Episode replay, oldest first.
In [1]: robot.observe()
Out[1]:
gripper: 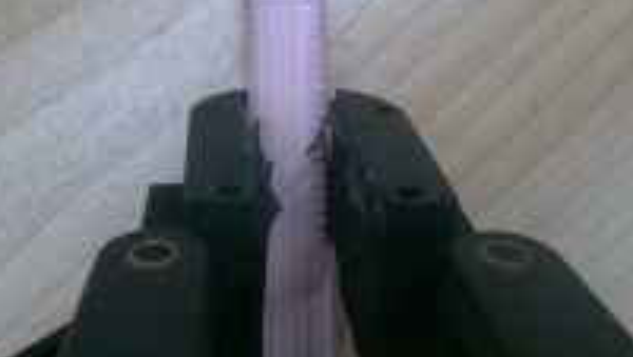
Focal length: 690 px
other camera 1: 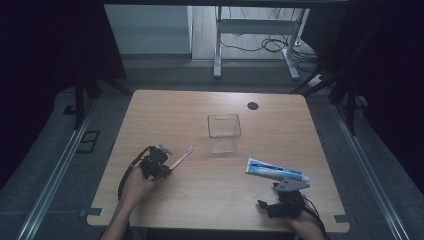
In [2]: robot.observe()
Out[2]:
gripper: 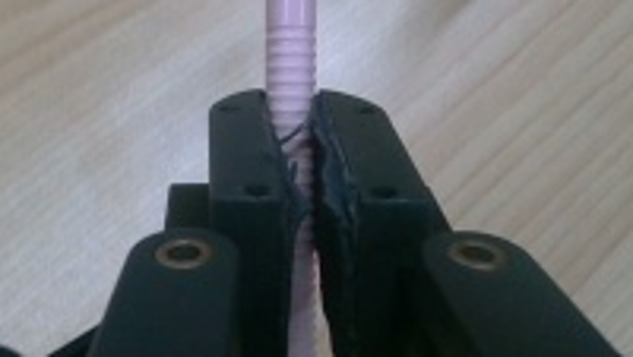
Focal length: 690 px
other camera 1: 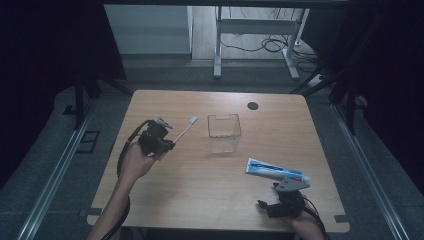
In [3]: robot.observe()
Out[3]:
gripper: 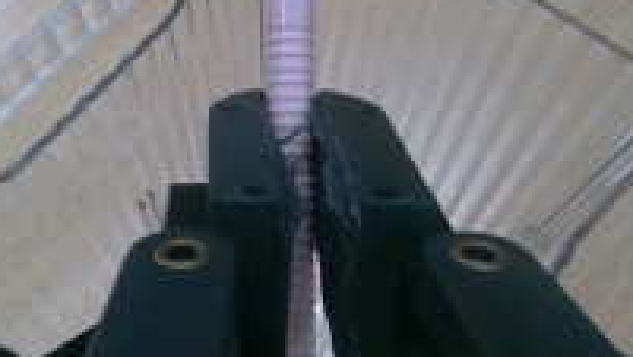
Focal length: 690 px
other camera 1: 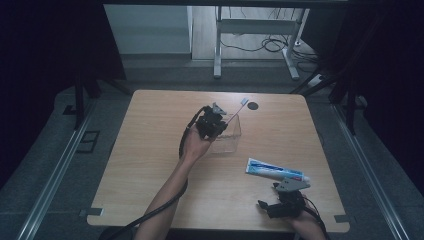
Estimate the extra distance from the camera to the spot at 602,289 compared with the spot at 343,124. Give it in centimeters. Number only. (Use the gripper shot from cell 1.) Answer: 2.8
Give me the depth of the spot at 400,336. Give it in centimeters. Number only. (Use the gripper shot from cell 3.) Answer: 8.8
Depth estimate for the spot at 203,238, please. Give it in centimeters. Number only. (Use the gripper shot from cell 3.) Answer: 8.0
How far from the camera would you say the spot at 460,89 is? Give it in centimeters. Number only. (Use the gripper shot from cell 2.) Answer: 22.8
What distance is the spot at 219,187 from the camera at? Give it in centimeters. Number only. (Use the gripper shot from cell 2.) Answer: 8.6
